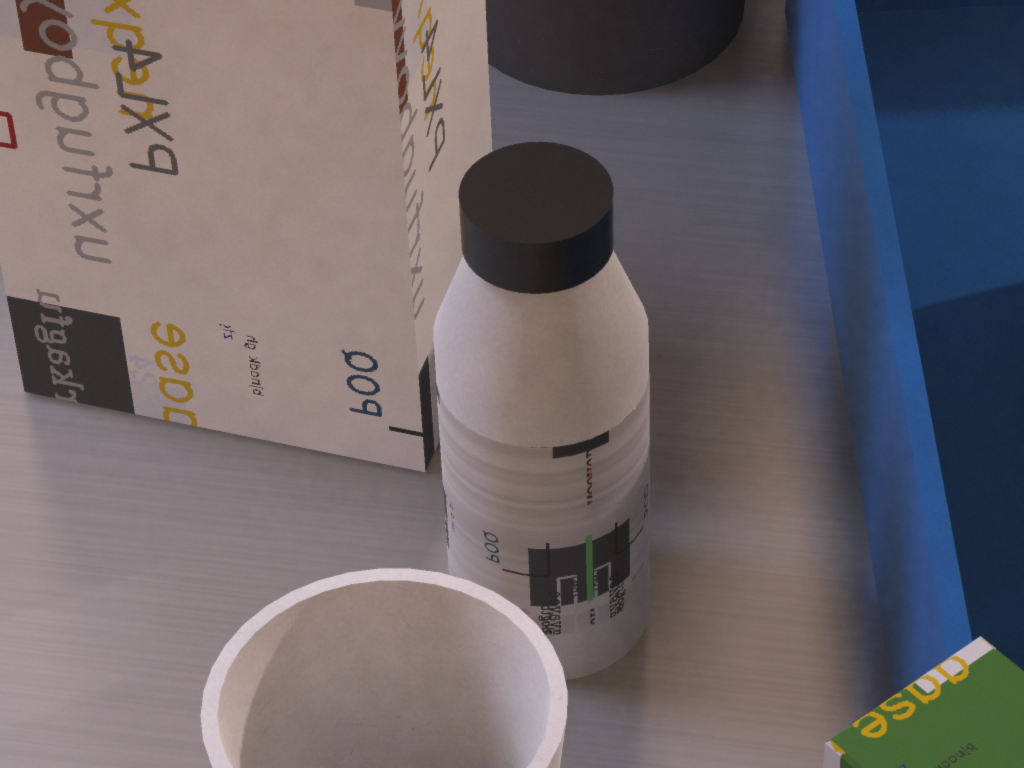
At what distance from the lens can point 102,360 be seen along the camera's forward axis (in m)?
0.760

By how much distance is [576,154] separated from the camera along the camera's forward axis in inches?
25.51

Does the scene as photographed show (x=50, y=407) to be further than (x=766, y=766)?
Yes

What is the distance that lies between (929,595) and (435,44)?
160 millimetres

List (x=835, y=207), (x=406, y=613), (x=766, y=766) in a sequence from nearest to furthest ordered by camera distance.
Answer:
1. (x=406, y=613)
2. (x=766, y=766)
3. (x=835, y=207)

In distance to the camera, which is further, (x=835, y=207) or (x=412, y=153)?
(x=835, y=207)

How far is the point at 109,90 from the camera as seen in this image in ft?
2.296

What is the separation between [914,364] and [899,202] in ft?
0.493

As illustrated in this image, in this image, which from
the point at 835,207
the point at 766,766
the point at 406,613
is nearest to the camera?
the point at 406,613

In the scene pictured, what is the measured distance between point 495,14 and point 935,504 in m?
0.252

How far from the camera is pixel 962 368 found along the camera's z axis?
76.8cm

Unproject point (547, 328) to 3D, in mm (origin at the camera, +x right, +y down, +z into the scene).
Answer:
(7, -11, 644)

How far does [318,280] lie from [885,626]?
143 mm

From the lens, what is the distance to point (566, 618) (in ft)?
2.278

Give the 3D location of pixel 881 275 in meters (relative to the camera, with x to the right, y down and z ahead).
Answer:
(0.076, -0.022, 0.686)

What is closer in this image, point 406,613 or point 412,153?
point 406,613

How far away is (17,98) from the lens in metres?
0.710

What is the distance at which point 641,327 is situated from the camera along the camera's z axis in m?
0.661

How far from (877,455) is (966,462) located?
45 millimetres

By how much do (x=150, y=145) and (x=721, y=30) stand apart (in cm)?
20.1

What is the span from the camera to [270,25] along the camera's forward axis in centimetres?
67.3

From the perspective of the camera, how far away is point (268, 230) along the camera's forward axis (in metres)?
0.714

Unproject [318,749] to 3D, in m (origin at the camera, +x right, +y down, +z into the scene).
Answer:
(-0.037, 0.069, 0.630)
